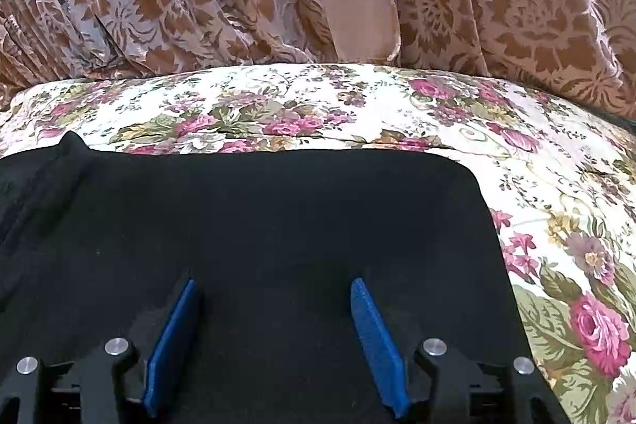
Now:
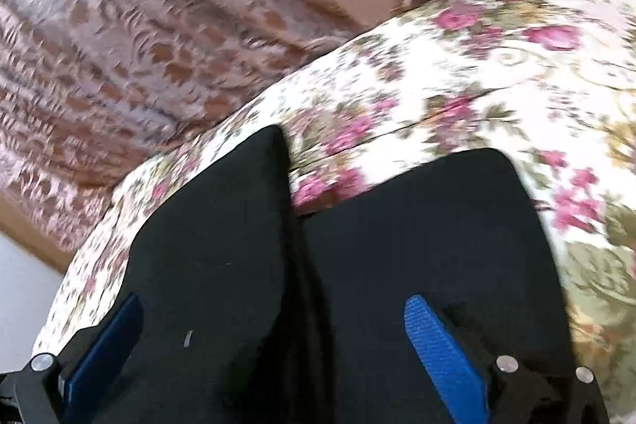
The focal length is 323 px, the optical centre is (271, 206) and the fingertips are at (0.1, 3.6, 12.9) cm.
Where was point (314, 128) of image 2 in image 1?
[256, 109]
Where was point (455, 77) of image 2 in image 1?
[415, 125]
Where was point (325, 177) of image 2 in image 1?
[258, 147]
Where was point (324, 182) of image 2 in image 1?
[255, 150]
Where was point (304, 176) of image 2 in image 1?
[232, 139]
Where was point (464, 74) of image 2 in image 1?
[425, 127]
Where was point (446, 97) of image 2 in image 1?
[403, 135]
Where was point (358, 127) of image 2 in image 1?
[306, 124]
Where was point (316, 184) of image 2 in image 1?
[246, 149]
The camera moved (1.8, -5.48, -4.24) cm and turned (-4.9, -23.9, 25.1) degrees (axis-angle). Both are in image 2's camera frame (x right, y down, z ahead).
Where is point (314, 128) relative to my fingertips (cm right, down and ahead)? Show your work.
Match in image 1: (256, 109)
Lens distortion: small
Corrected for the turn = (256, 109) rotated by (4.9, 23.9, -25.1) degrees = (342, 60)
Shift in y = 60 - 128 = -68 px
Pixels from centre = 60 - 206 = -146 px
Depth = (focal length * move down - pixels from centre * move ahead) / shift = (323 * (-5.48) - (-146) * (-4.24)) / (-68) = (-1770.04 - 619.04) / (-68) = -2389.08 / (-68) = 35.1 cm
Right of the camera ≈ 4.8 cm
Down from the camera ≈ -8.7 cm
From the fingertips = (right, down, depth) - fingertips = (4.8, -8.7, 35.1) - (0.1, 3.6, 12.9) = (4.7, -12.3, 22.2) cm
Between the fingers? no
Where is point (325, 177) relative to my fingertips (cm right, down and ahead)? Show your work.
Match in image 1: (258, 147)
Lens distortion: small
Corrected for the turn = (258, 147) rotated by (4.9, 23.9, -25.1) degrees = (362, 96)
Shift in y = 96 - 177 = -81 px
Pixels from centre = 96 - 206 = -110 px
Depth = (focal length * move down - pixels from centre * move ahead) / shift = (323 * (-5.48) - (-110) * (-4.24)) / (-81) = (-1770.04 - 466.4) / (-81) = -2236.44 / (-81) = 27.6 cm
Right of the camera = (x - centre x) * depth / focal length = (325 - 271) * 27.6 / 323 = 4.6 cm
Down from the camera = (y - centre y) * depth / focal length = (177 - 206) * 27.6 / 323 = -2.5 cm
From the fingertips = (right, down, depth) - fingertips = (4.6, -2.5, 27.6) - (0.1, 3.6, 12.9) = (4.5, -6.1, 14.7) cm
Between the fingers? no
